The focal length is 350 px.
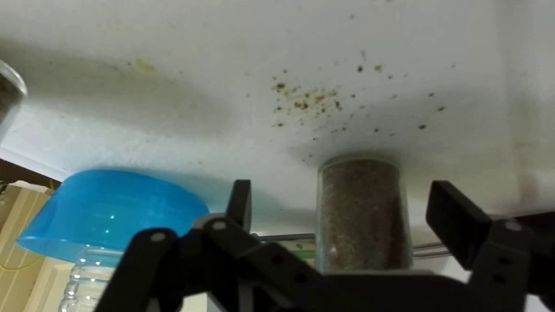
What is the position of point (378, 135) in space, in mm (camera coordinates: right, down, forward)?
(43, -9, 147)

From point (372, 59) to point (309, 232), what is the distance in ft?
0.626

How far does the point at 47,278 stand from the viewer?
42.67 inches

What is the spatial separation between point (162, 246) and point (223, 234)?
0.061ft

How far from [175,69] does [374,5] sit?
6.9 cm

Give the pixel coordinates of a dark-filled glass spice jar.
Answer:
(364, 214)

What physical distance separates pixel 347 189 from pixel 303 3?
8.3cm

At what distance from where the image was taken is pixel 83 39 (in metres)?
0.113

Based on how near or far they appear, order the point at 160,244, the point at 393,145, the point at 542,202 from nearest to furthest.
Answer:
the point at 160,244 → the point at 393,145 → the point at 542,202

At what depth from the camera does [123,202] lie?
0.194 metres

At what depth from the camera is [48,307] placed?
103.9 cm

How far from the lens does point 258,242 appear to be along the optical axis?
0.335 feet

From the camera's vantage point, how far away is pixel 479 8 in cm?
9.3

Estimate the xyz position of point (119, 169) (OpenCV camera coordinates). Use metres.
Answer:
(-0.093, 0.008, 0.204)

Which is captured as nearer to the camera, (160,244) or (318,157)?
(160,244)

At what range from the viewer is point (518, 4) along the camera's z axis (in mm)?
91

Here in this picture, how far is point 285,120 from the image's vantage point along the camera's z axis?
14.3 centimetres

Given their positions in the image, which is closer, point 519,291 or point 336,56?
point 519,291
